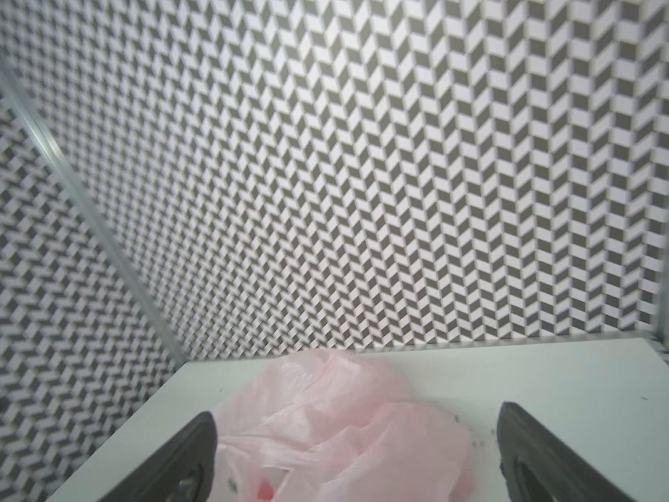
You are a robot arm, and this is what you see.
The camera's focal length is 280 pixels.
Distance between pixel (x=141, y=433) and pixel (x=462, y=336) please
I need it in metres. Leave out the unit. 0.73
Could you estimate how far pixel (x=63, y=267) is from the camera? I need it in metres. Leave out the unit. 0.65
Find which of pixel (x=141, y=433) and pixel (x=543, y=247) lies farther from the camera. pixel (x=141, y=433)
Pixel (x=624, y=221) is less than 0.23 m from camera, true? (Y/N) N.
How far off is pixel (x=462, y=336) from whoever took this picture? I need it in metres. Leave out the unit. 0.55
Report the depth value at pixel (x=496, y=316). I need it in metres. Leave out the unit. 0.52
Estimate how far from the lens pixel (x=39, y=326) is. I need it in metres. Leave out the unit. 0.60
